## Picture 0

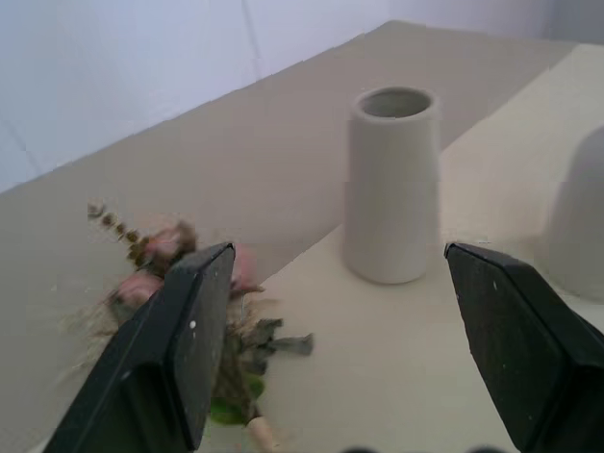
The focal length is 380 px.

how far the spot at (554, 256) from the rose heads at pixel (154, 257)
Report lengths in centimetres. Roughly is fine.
29
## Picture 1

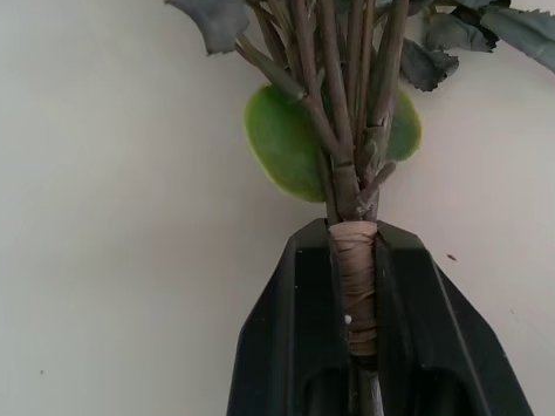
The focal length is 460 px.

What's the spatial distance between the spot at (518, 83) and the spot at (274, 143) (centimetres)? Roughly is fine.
8
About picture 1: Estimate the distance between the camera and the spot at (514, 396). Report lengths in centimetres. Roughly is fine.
6
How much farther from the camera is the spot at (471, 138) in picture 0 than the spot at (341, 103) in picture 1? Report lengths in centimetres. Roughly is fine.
39
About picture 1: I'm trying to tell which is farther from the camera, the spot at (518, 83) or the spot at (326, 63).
spot at (518, 83)
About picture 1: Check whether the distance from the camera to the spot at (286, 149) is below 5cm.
no
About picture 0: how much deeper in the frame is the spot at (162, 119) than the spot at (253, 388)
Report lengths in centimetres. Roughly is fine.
39
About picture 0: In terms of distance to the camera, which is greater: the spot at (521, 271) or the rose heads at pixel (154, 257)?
rose heads at pixel (154, 257)
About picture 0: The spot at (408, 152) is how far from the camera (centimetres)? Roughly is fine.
25
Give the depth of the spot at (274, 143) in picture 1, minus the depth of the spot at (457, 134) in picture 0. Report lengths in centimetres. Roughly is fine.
-39
